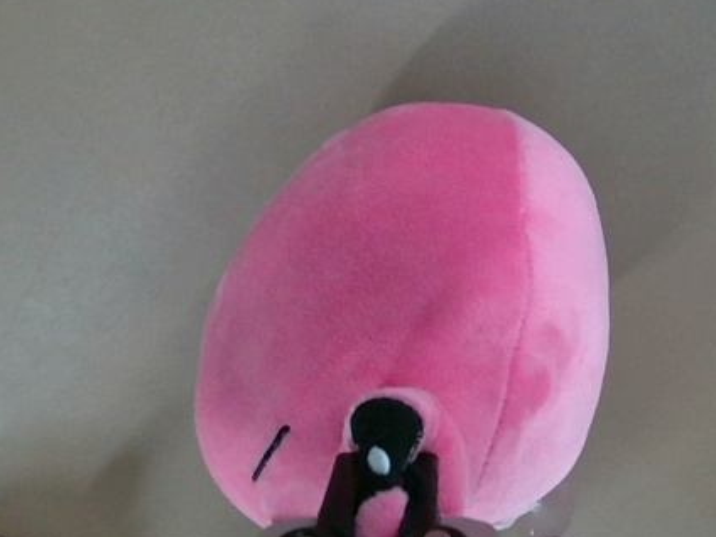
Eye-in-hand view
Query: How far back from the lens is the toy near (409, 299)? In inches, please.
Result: 6.9 in
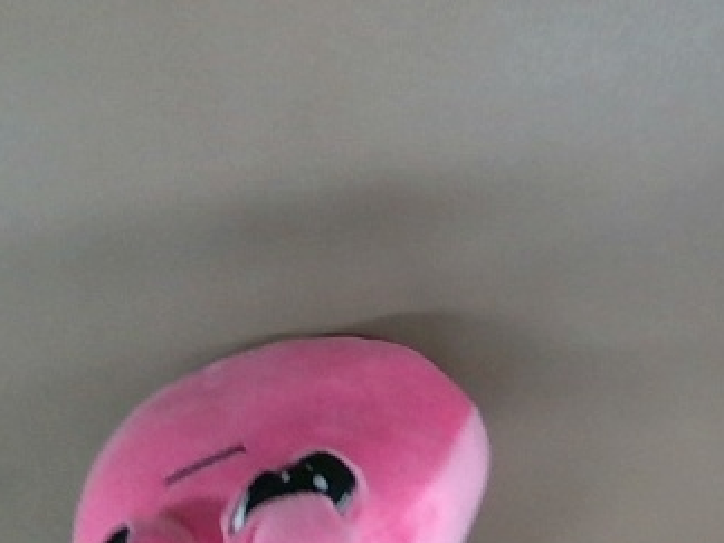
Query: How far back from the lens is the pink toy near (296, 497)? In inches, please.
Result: 11.4 in
